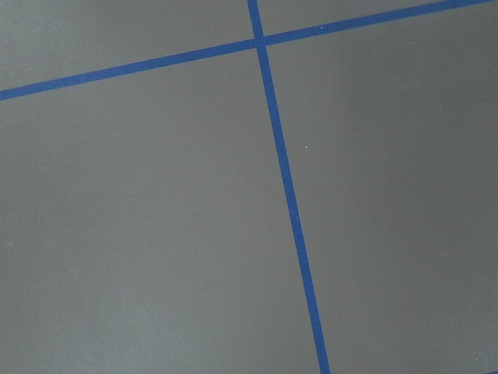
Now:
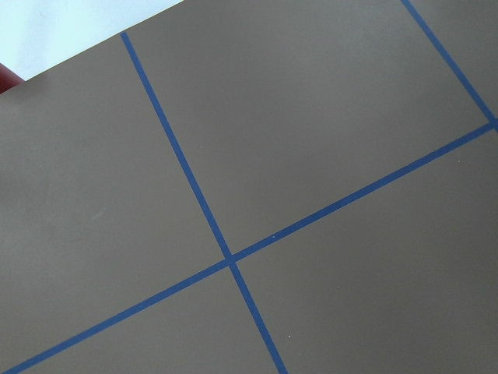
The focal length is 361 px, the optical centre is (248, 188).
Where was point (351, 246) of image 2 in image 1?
[409, 66]
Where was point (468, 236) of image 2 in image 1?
out of view
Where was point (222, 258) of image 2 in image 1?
[252, 37]
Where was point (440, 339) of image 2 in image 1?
[468, 193]
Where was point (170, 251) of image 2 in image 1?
[188, 9]
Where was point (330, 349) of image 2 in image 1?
[346, 172]
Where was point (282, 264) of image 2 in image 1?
[322, 64]
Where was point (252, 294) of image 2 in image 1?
[276, 88]
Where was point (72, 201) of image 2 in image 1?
out of view
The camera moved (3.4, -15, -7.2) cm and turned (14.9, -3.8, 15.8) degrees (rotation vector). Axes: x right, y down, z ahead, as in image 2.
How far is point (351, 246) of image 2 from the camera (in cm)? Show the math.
Same point in image 1: (409, 66)
Lens distortion: small
Corrected for the turn = (409, 66) rotated by (-14.9, 3.8, -15.8) degrees = (401, 121)
Parallax in y = 121 - 246 = -125 px
Pixels from centre = 121 - 188 = -67 px
Depth = (focal length * move down - pixels from centre * move ahead) / parallax = (361 * (-15) - (-67) * (-7.2)) / (-125) = (-5415 - 482.4) / (-125) = -5897.4 / (-125) = 47.2 cm
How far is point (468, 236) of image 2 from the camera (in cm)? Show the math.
Same point in image 1: out of view, so can't triangulate
Depth by eye: about 46.1 cm
